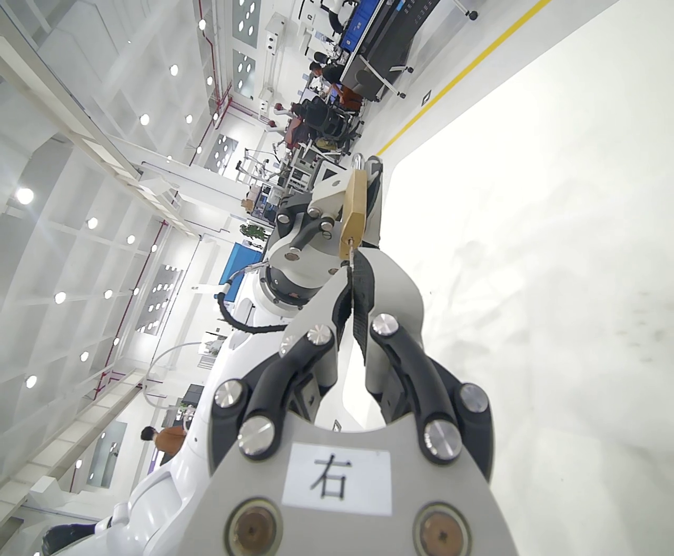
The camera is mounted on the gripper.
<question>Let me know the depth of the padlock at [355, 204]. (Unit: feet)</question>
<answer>0.4 ft, roughly.</answer>
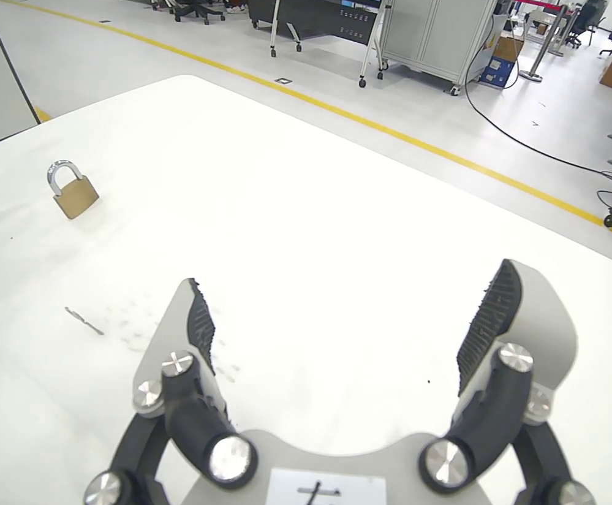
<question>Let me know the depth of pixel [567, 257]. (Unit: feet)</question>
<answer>1.1 ft, roughly.</answer>
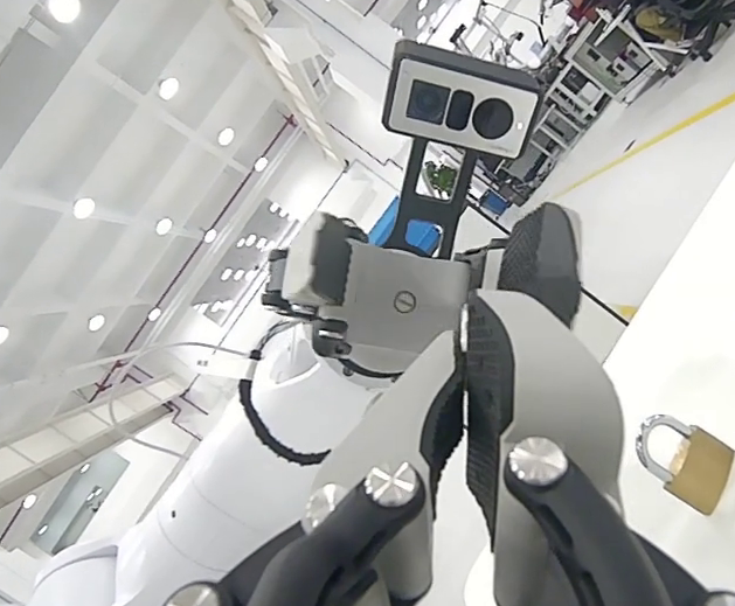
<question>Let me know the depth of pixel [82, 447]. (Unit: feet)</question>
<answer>18.4 ft, roughly.</answer>
